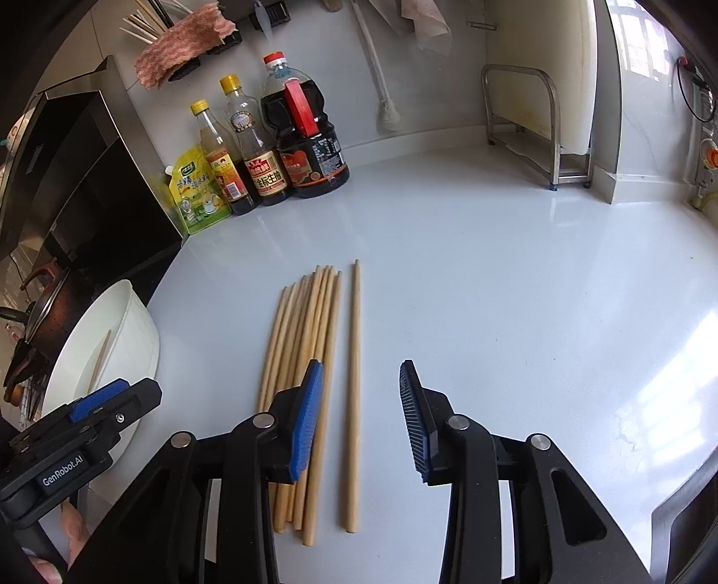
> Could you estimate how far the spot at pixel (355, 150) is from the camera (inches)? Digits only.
18.1
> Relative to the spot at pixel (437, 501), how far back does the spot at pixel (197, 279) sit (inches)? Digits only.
9.7
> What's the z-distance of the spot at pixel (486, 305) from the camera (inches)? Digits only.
8.2
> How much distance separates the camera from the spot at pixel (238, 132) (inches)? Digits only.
14.2
